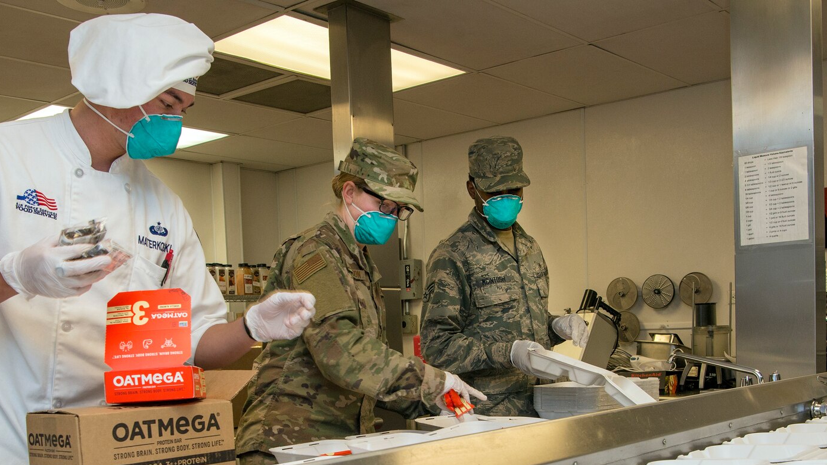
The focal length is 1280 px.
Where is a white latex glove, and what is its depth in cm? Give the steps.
Pixel: (52, 269)
Edges: (0, 270), (108, 270)
Apparent size = 108 − 0 = 108 px
Physical size ≈ 19.8 cm
Depth = focal length × physical size / apparent size = 1280 × 19.8 / 108 = 234.7 cm
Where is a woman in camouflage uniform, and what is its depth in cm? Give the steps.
Pixel: (341, 321)
Edges: (312, 440), (384, 145)
Apparent size = √((384 − 312)² + (440 − 145)²) = 304 px
Physical size ≈ 81.8 cm
Depth = focal length × physical size / apparent size = 1280 × 81.8 / 304 = 344.4 cm
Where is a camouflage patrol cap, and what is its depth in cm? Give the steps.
Pixel: (382, 170)
Edges: (351, 149), (420, 205)
Apparent size = √((420 − 351)² + (205 − 149)²) = 89 px
Physical size ≈ 24.4 cm
Depth = focal length × physical size / apparent size = 1280 × 24.4 / 89 = 350.9 cm
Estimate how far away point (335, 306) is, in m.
3.339
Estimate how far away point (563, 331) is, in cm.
465.5
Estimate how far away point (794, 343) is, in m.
4.295
